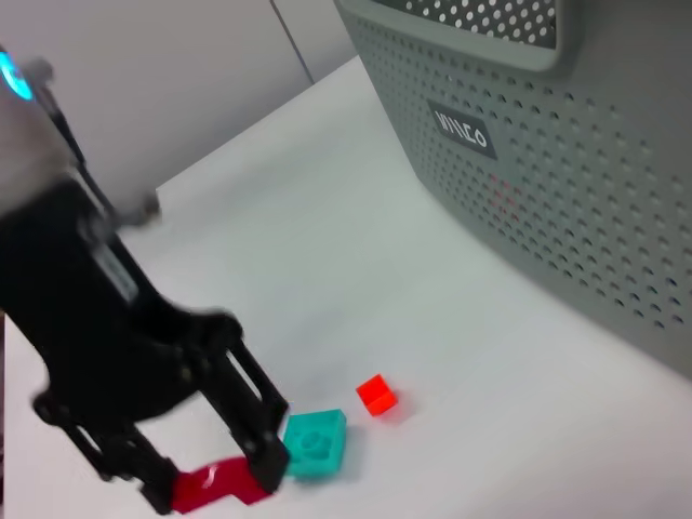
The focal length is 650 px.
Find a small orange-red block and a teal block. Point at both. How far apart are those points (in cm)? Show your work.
Small orange-red block: pixel (375, 394), depth ≈ 33.4 cm
Teal block: pixel (316, 435), depth ≈ 33.6 cm
Offset across the image ≈ 3.7 cm
Depth offset = 33.6 - 33.4 = 0.2 cm
Distance = √(offset across the image² + depth offset²) = √(3.7² + 0.2²) = 3.7 cm
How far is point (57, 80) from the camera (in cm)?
65.0
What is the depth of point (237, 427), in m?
0.251
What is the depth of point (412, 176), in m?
0.492
